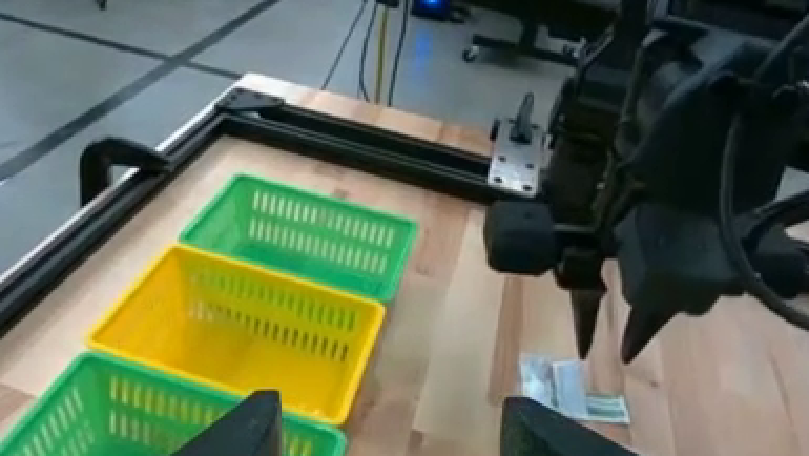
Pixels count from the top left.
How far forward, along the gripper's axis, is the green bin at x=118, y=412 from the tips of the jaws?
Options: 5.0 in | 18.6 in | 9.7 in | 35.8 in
9.7 in
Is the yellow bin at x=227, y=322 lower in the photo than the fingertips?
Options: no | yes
no
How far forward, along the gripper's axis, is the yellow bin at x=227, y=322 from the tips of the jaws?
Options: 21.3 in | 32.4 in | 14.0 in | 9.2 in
14.0 in
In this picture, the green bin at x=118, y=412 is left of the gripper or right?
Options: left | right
left
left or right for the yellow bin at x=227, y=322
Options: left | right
left
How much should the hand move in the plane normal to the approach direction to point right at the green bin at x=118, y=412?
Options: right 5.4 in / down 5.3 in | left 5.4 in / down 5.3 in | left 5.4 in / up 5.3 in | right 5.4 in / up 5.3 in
left 5.4 in / down 5.3 in
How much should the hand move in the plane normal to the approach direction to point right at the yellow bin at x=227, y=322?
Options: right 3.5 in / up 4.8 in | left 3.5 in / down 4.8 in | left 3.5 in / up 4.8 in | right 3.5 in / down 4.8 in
left 3.5 in / down 4.8 in
